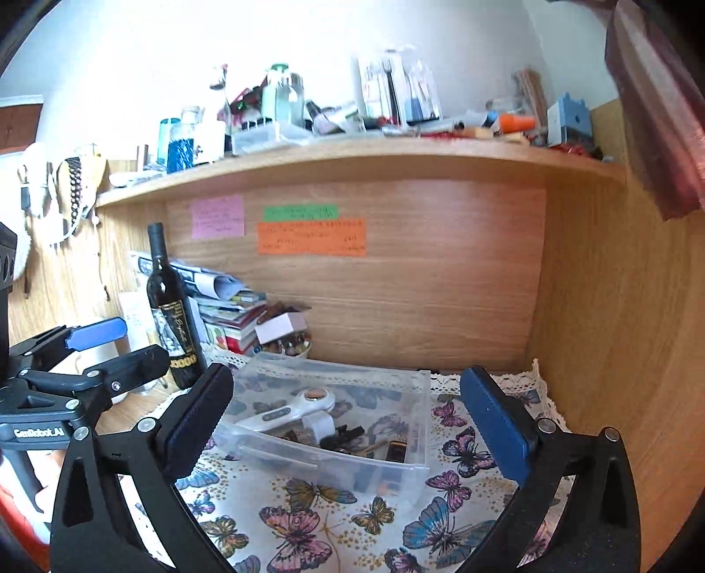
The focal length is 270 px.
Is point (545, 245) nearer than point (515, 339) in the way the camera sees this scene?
Yes

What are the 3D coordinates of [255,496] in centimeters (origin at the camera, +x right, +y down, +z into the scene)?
(-10.0, 22.5, 22.6)

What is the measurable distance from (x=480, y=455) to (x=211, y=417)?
0.327 meters

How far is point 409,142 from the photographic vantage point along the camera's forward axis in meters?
0.199

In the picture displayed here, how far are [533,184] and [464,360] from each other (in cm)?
33.8

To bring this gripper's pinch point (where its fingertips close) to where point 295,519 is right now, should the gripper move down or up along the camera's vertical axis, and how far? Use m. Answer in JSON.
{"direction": "down", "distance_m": 0.196}

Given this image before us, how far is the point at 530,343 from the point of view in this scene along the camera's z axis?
16.14 inches

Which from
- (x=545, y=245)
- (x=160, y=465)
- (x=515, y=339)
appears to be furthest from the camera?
(x=515, y=339)

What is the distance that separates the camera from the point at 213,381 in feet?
0.295

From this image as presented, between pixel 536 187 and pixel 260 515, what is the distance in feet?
1.939

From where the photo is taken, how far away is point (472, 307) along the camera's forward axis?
0.441 metres

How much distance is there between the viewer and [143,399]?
0.368m

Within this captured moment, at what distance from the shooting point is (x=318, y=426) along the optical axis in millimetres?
305

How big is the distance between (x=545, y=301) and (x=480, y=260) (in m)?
0.136

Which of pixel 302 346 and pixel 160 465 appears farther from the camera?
pixel 302 346

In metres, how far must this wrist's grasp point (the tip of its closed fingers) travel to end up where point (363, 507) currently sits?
0.209

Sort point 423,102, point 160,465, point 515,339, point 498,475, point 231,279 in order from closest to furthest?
point 160,465, point 498,475, point 423,102, point 515,339, point 231,279

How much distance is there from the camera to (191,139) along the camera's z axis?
0.287 metres

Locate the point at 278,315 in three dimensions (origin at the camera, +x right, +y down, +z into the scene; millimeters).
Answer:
(-117, 40, 461)

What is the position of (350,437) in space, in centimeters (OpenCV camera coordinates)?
(0.6, 18.6, 31.3)

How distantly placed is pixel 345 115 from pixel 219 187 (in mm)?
263

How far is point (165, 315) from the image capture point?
364 millimetres

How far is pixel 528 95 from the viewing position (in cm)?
25.3

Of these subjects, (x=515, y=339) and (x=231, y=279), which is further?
(x=231, y=279)

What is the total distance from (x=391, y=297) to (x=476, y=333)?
6.79 inches

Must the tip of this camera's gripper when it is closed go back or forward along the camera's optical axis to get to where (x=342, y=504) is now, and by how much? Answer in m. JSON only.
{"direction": "forward", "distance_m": 0.092}

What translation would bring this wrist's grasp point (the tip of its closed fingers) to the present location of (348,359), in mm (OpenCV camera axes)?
(4, 96, 396)
